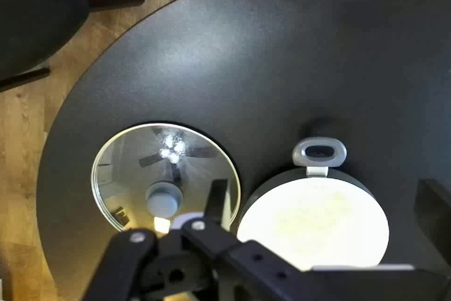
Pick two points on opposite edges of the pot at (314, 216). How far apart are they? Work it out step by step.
Physical size ≈ 23.7 cm
Edge pixels: (268, 179), (388, 238)
Size in the image = √((388 - 268)² + (238 - 179)²) = 134 px
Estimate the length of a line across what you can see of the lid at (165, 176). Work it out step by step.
Physical size ≈ 26.0 cm
Edge pixels: (92, 185), (235, 169)
Size in the image = √((235 - 92)² + (185 - 169)²) = 144 px
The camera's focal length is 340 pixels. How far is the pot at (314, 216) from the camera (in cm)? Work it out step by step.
Depth = focal length · physical size / size in the image = 340 · 23.7 / 134 = 60.1 cm
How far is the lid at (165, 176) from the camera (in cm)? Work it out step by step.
Depth = focal length · physical size / size in the image = 340 · 26.0 / 144 = 61.4 cm
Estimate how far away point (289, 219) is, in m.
0.642
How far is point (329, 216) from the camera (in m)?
0.623
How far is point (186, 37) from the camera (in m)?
0.511
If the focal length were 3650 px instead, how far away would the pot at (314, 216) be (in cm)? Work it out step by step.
Depth = focal length · physical size / size in the image = 3650 · 23.7 / 134 = 645.6 cm
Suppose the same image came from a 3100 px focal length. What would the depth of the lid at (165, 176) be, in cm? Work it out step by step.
Depth = focal length · physical size / size in the image = 3100 · 26.0 / 144 = 559.7 cm
